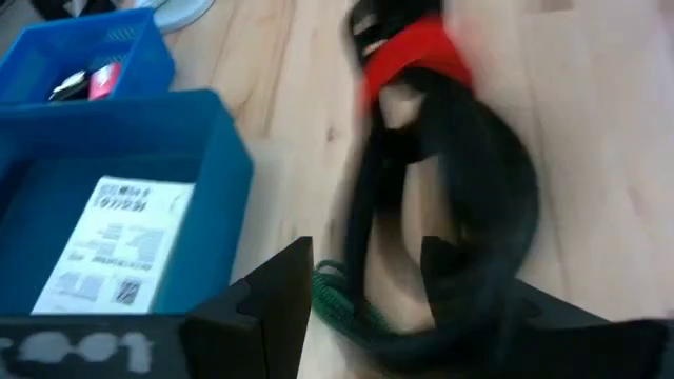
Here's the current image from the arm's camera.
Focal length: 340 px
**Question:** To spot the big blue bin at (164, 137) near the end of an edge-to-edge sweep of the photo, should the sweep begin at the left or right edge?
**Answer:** Right.

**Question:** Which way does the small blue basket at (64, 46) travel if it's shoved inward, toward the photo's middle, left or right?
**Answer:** Right.

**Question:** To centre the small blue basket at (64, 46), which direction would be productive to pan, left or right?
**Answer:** Left.

